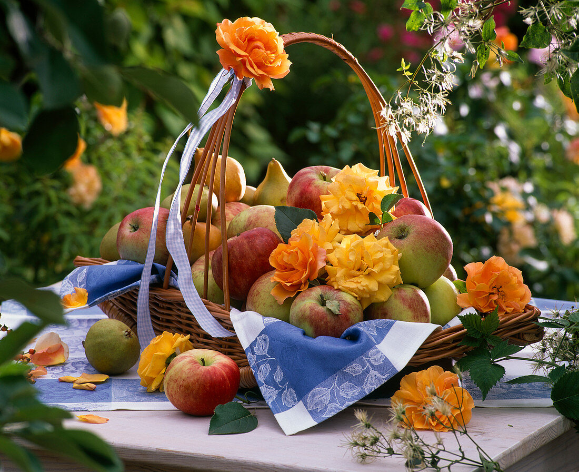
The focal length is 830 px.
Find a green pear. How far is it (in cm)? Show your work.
Location: (193, 202)
Opposite edges: (164, 198), (216, 205)
Size in pixels = sqrt((216 - 164)**2 + (205 - 198)**2) = 52 px
Physical size ~ 6.2 cm
Depth = focal length * physical size / size in pixels = 830 * 6.2 / 52 = 99.0 cm
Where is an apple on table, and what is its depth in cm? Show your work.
Location: (201, 381)
Opposite edges: (164, 390), (239, 372)
Size in pixels = sqrt((239 - 164)**2 + (390 - 372)**2) = 77 px
Physical size ~ 6.9 cm
Depth = focal length * physical size / size in pixels = 830 * 6.9 / 77 = 74.4 cm
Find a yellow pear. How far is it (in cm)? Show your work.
Location: (230, 177)
Opposite edges: (197, 149), (243, 193)
Size in pixels = sqrt((243 - 197)**2 + (193 - 149)**2) = 64 px
Physical size ~ 7.9 cm
Depth = focal length * physical size / size in pixels = 830 * 7.9 / 64 = 102.5 cm
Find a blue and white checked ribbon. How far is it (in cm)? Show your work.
Location: (176, 217)
Opposite edges: (146, 345), (218, 74)
Size in pixels = sqrt((218 - 146)**2 + (345 - 74)**2) = 280 px
Physical size ~ 28.7 cm
Depth = focal length * physical size / size in pixels = 830 * 28.7 / 280 = 85.1 cm
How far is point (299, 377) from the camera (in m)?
0.747
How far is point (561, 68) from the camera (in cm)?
76.7
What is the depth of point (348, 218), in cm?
84.9
